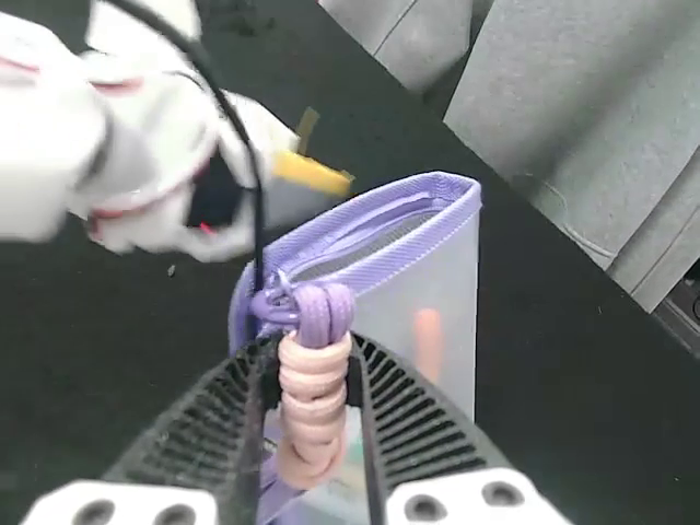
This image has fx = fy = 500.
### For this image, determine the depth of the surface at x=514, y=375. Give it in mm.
I'd estimate 362 mm.

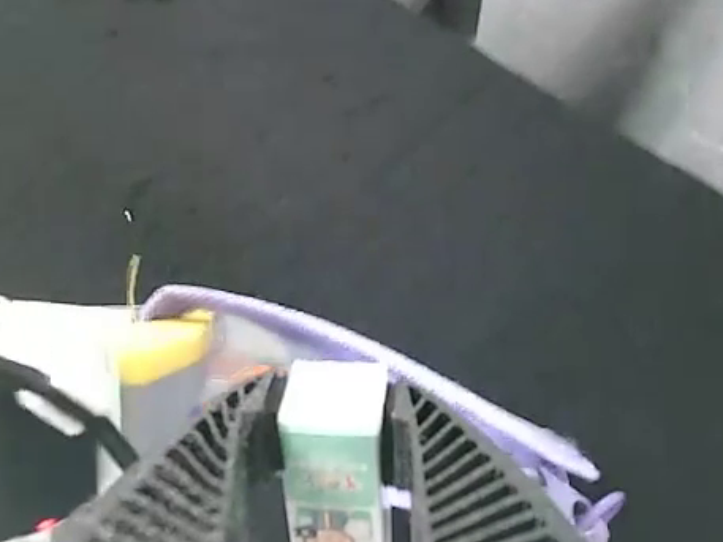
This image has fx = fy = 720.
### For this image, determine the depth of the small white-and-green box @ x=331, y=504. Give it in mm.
I'd estimate 129 mm.

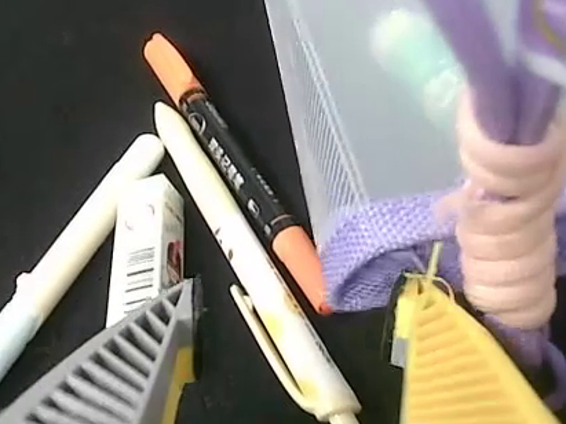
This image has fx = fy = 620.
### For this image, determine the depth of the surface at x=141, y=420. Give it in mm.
I'd estimate 88 mm.

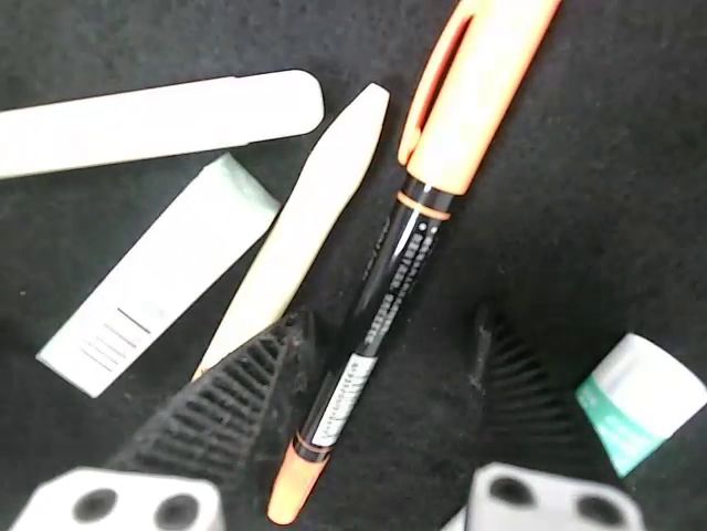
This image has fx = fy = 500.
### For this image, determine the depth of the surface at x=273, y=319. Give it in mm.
I'd estimate 122 mm.

